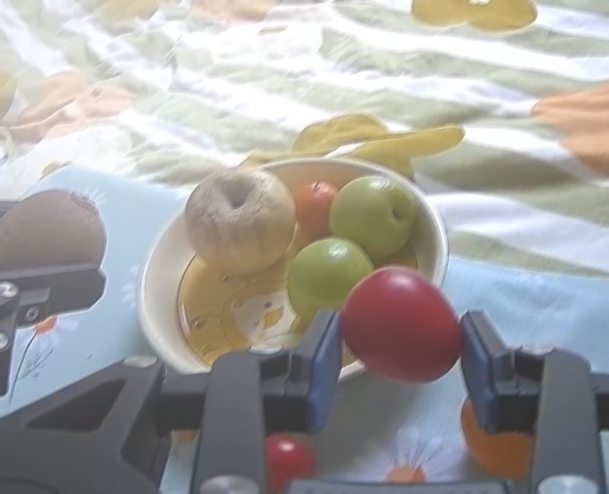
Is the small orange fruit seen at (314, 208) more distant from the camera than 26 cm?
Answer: Yep.
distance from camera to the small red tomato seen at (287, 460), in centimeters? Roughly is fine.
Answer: Approximately 27 cm.
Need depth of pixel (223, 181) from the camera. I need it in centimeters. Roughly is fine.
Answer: Approximately 37 cm.
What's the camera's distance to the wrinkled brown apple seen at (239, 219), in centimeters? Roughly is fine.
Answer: Approximately 35 cm.
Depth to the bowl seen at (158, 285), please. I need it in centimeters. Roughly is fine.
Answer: Approximately 38 cm.
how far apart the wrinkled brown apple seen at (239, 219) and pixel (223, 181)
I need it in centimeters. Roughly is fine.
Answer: Approximately 3 cm.
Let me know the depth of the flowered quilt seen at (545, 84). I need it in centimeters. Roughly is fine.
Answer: Approximately 82 cm.
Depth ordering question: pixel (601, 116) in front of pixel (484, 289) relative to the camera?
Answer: Nope.
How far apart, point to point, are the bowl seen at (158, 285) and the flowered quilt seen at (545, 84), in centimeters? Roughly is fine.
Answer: Approximately 71 cm.
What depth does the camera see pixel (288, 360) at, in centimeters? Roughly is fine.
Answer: Approximately 11 cm.
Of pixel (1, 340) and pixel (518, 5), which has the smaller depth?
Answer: Pixel (1, 340).
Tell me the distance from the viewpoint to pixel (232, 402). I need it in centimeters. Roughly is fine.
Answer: Approximately 8 cm.
